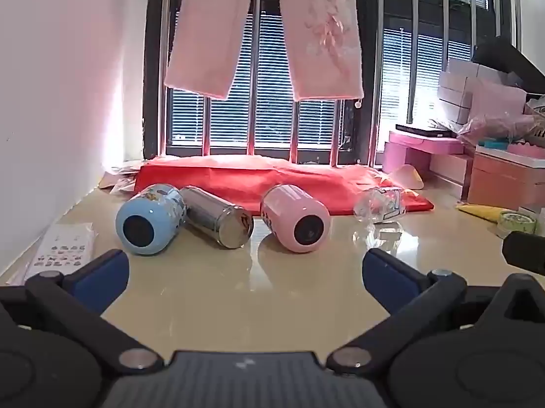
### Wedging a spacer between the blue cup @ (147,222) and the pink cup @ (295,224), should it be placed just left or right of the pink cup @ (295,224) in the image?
Left

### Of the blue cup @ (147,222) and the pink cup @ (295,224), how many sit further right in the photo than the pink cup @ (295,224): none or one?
None

